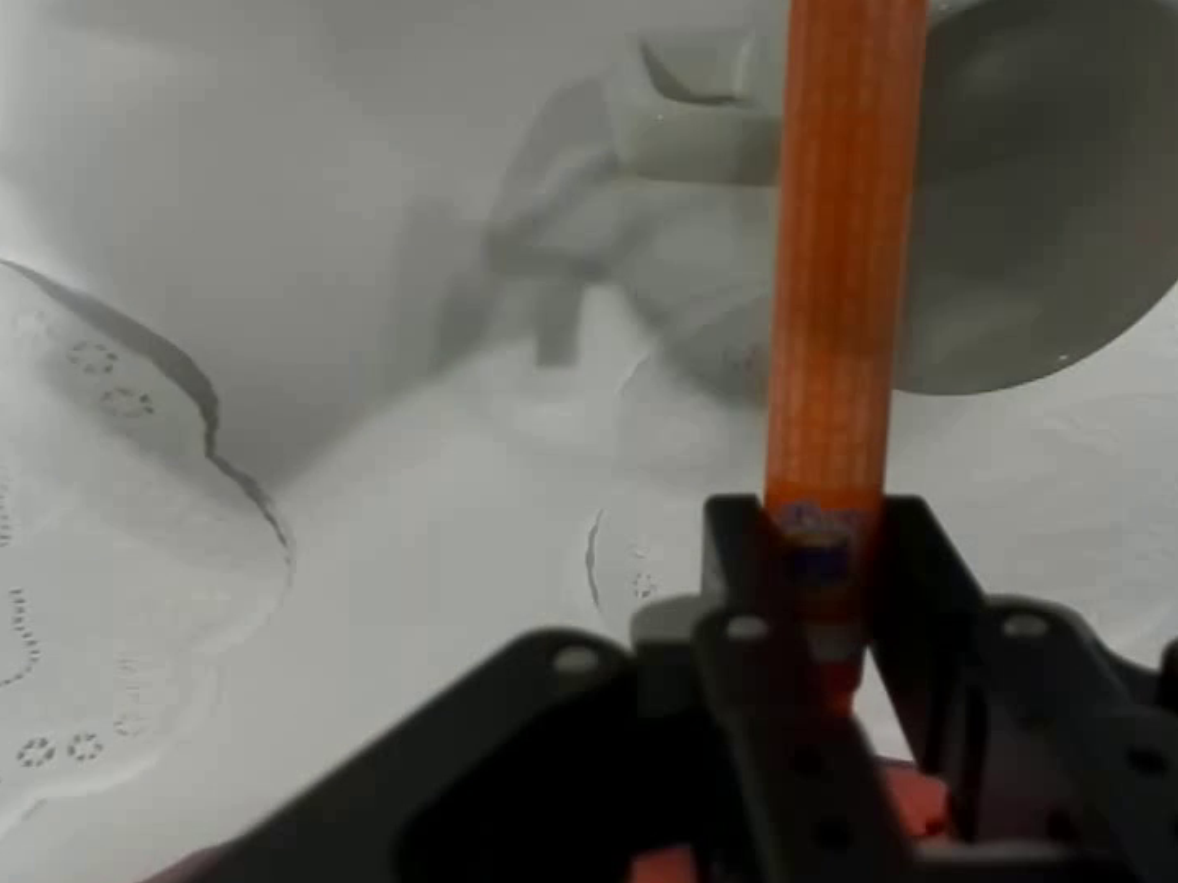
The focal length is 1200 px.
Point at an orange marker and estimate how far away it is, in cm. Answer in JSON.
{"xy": [842, 264], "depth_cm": 14.8}
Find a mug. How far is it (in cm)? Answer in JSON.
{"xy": [1083, 104], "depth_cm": 24.6}
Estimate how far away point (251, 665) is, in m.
0.428
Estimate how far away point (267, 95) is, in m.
0.302
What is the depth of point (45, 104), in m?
0.295
